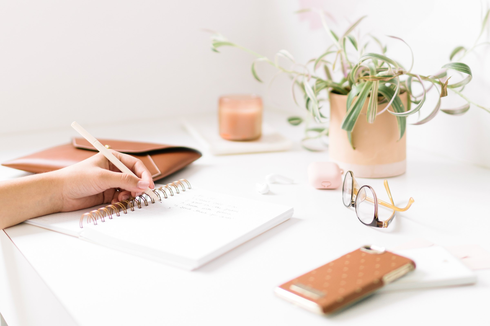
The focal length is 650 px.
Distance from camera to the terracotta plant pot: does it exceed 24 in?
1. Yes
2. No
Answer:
1. Yes
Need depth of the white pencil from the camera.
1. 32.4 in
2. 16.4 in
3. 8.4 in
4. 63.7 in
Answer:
1. 32.4 in
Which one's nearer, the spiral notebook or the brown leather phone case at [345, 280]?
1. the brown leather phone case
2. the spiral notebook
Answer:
1. the brown leather phone case
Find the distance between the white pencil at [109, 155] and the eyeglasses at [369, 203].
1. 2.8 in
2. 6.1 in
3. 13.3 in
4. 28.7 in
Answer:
3. 13.3 in
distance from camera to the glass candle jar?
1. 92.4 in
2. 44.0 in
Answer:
2. 44.0 in
